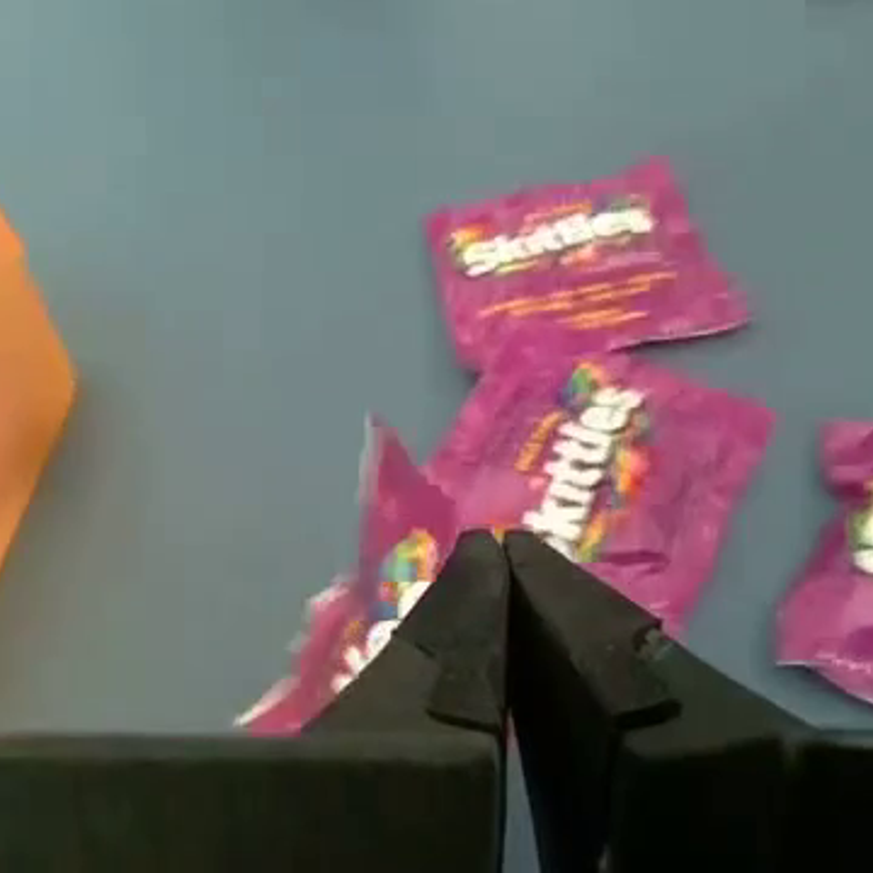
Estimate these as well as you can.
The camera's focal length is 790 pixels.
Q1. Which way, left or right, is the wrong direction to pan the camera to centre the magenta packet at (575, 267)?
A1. Left

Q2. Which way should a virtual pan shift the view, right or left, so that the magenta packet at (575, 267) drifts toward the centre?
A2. Right

